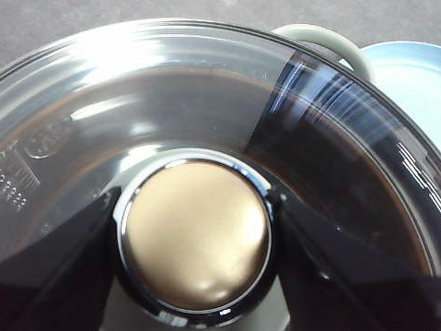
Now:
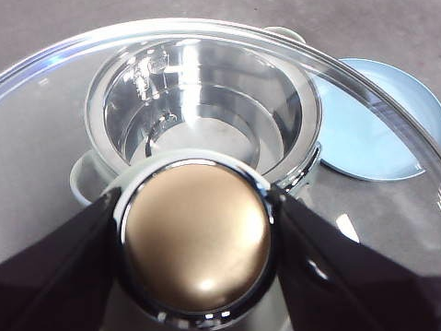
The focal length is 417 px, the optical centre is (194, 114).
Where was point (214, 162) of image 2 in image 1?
moved
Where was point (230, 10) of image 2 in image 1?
out of view
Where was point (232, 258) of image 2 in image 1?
moved
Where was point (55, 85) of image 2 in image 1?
out of view
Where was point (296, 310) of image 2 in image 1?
on the gripper
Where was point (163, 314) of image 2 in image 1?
moved
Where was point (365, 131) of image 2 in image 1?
hidden
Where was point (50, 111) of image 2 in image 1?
out of view
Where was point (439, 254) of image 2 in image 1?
out of view
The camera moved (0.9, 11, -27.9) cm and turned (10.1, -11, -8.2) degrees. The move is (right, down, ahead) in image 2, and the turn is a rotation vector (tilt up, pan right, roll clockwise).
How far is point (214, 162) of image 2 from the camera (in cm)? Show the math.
In image 1: it moved, so can't triangulate
Depth by eye: about 11.5 cm
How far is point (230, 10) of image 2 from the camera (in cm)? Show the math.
In image 1: out of view, so can't triangulate
Depth by eye: about 73.0 cm
